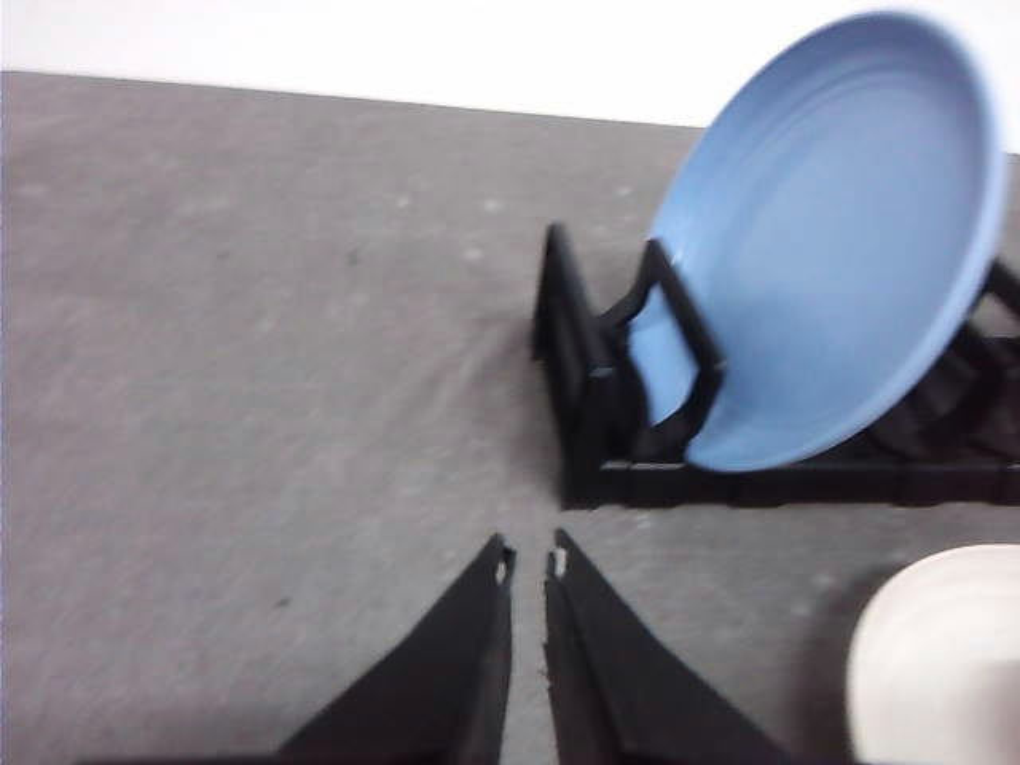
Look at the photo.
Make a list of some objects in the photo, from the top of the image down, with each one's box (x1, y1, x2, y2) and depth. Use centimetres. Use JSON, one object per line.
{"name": "blue plate", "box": [630, 13, 1006, 472], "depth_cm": 31.8}
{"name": "black dish rack", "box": [532, 223, 1020, 508], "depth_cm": 33.4}
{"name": "white plate", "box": [848, 545, 1020, 765], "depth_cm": 27.9}

